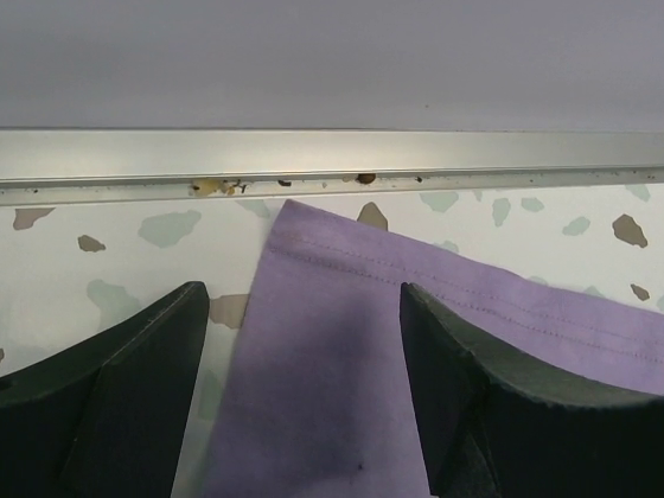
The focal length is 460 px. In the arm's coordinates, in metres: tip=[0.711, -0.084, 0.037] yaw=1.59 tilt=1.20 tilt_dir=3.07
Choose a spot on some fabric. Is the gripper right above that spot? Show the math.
Fabric: pixel (315, 423)
Going straight down, the gripper lands at: (293, 302)
Error right in the picture ≈ 0.008 m
Error up in the picture ≈ -0.040 m
Picture right, in the arm's axes = (cos(yaw), sin(yaw)) = (cos(1.59), sin(1.59)) = (-0.019, 1.000)
Picture up, in the arm's axes = (-sin(yaw), cos(yaw)) = (-1.000, -0.019)
Move = error right × picture right + error up × picture up = 0.008 × (-0.019, 1.000) + (-0.040) × (-1.000, -0.019) = (0.040, 0.009) m
New position = tip + move = (0.711, -0.084) + (0.040, 0.009) = (0.751, -0.075) m
Distance to move = √(0.040² + 0.009²) = 0.041 m
Lined up (within 0.02 m)? 0.041 ≥ 0.02, so no
